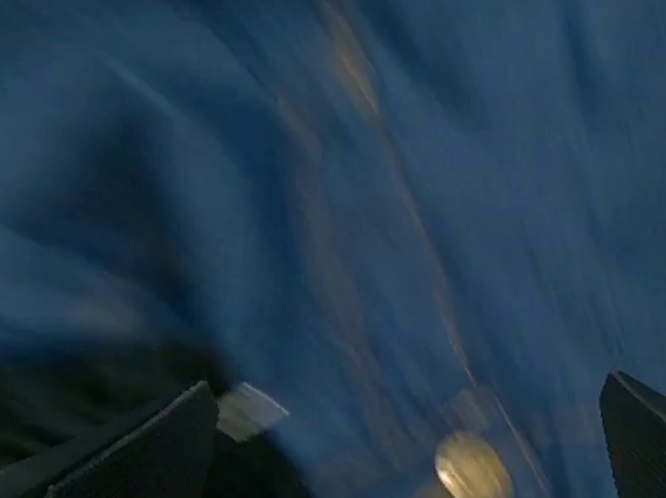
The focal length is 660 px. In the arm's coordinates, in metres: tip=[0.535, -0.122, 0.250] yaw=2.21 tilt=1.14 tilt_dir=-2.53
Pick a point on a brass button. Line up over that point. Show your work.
Brass button: at (471, 472)
Spot straight below the gripper: (403, 426)
Error right in the picture ≈ 0.023 m
Error up in the picture ≈ -0.016 m
Picture right, in the arm's axes = (cos(yaw), sin(yaw)) = (cos(2.21), sin(2.21)) = (-0.597, 0.803)
Picture up, in the arm's axes = (-sin(yaw), cos(yaw)) = (-0.803, -0.597)
Move = error right · picture right + error up · picture up = 0.023 · (-0.597, 0.803) + (-0.016) · (-0.803, -0.597) = (-0.001, 0.028) m
Goal = tip + move = (0.535, -0.122) + (-0.001, 0.028) = (0.534, -0.094) m
Length of the move = √((-0.001)² + 0.028²) = 0.028 m
Lined up before moving (within 0.02 m)? 0.028 ≥ 0.02, so no
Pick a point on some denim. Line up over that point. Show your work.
Denim: at (159, 104)
Spot straight below the gripper: (403, 426)
Error right in the picture ≈ -0.083 m
Error up in the picture ≈ 0.108 m
Picture right, in the arm's axes = (cos(yaw), sin(yaw)) = (cos(2.21), sin(2.21)) = (-0.597, 0.803)
Picture up, in the arm's axes = (-sin(yaw), cos(yaw)) = (-0.803, -0.597)
Move = error right · picture right + error up · picture up = -0.083 · (-0.597, 0.803) + 0.108 · (-0.803, -0.597) = (-0.037, -0.131) m
Goal = tip + move = (0.535, -0.122) + (-0.037, -0.131) = (0.498, -0.253) m
Length of the move = √((-0.037)² + (-0.131)²) = 0.136 m
Lined up before moving (within 0.02 m)? 0.136 ≥ 0.02, so no
